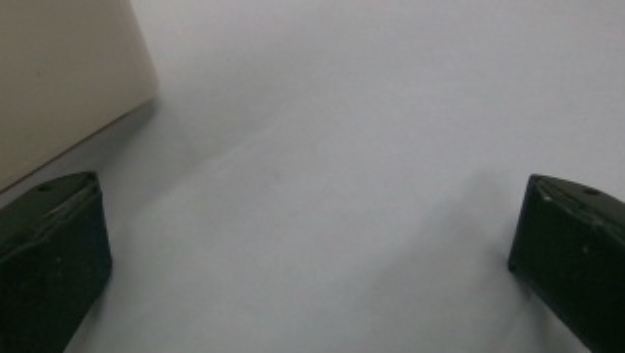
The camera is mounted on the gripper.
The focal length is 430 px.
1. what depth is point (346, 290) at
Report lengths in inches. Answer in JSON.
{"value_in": 3.7}
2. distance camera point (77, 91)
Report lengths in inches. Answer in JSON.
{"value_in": 3.5}
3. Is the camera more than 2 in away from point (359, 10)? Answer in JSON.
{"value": true}
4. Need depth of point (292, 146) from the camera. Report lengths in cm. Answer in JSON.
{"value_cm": 10.9}
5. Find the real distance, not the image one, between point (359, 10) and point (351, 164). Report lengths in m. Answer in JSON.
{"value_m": 0.053}
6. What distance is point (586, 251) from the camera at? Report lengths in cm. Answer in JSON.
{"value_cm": 6.9}
